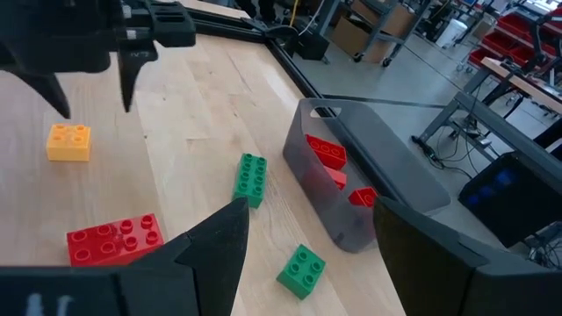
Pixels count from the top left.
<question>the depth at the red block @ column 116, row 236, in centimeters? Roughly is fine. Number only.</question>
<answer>23</answer>
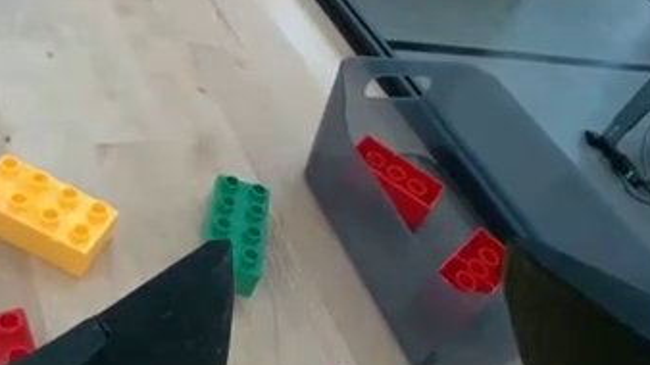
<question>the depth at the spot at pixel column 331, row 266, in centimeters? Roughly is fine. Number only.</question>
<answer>36</answer>
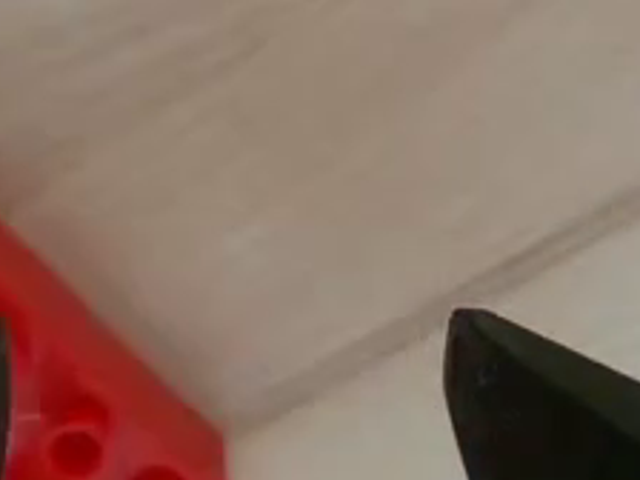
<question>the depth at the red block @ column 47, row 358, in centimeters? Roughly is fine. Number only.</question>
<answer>12</answer>
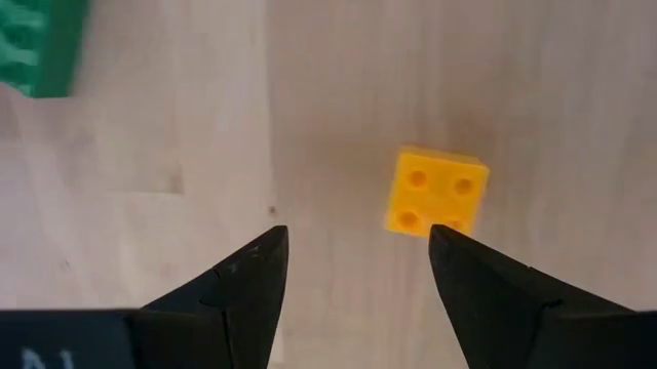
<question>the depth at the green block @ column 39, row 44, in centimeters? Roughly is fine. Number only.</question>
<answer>14</answer>
